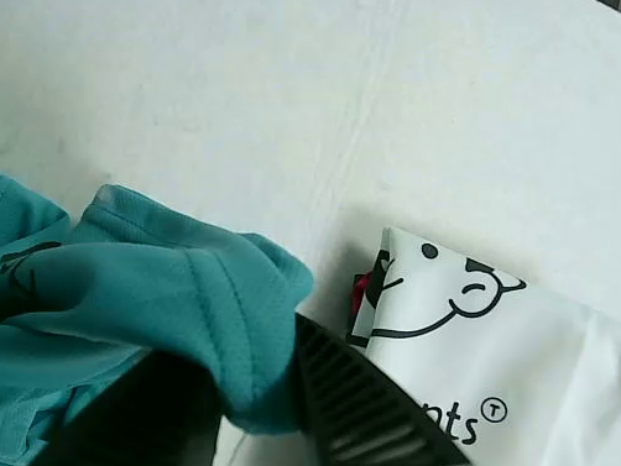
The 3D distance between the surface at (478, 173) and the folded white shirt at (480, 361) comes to 126 millimetres.
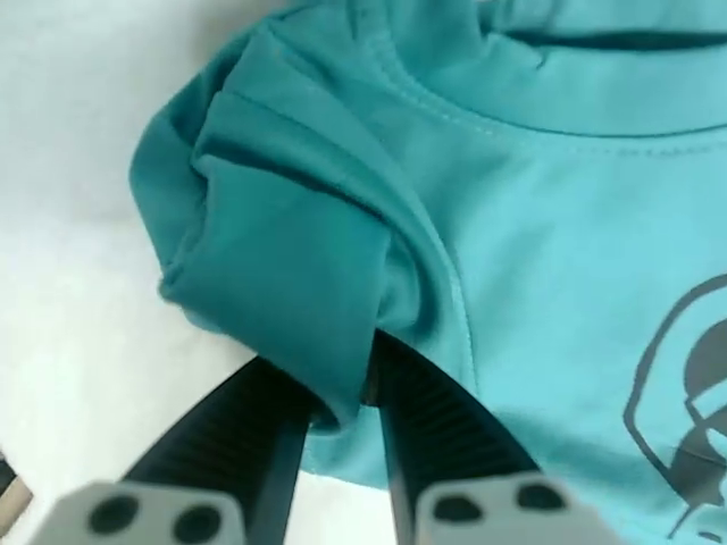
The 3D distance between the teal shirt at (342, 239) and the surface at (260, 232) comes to 19 millimetres.
